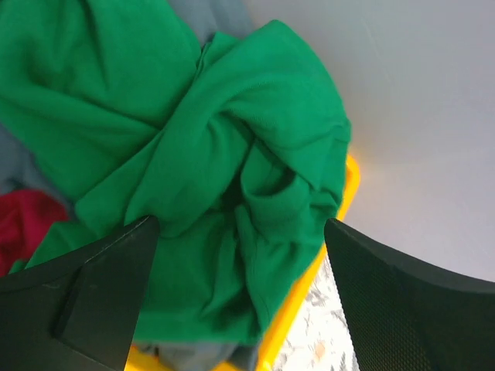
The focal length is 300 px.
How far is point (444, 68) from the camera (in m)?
0.182
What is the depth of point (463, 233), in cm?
27.5
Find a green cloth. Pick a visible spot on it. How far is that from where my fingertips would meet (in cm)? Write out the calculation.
Where the fingertips would meet: pixel (238, 225), depth ≈ 14.9 cm
Green cloth: pixel (220, 139), depth ≈ 14.9 cm
Ahead = object depth - fingertip depth = 14.9 - 14.9 = 0.0 cm
Right of the fingertips ≈ -0.9 cm
Down from the fingertips ≈ -4.2 cm
Distance = √(ahead² + right² + down²) = √(0.0² + (-0.9)² + (-4.2)²) = 4.3 cm
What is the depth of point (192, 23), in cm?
16.8
